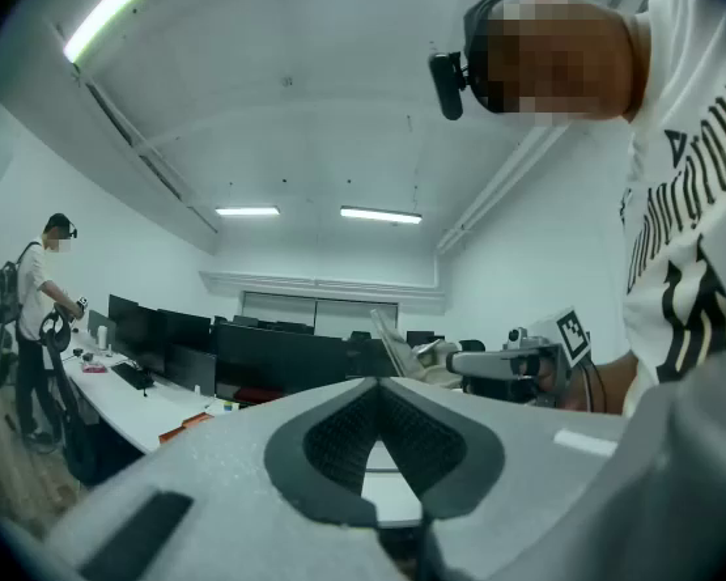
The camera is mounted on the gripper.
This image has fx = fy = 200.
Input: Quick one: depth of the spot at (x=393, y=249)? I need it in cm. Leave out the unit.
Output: 402.4
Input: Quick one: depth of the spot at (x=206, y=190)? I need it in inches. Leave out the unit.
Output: 119.6
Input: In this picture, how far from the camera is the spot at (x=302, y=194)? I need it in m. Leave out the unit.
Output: 3.212
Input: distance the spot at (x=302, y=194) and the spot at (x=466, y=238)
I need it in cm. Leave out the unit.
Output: 310.2
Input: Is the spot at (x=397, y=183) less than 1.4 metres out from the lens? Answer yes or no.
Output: no
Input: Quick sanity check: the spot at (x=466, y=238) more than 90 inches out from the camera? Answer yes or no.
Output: yes
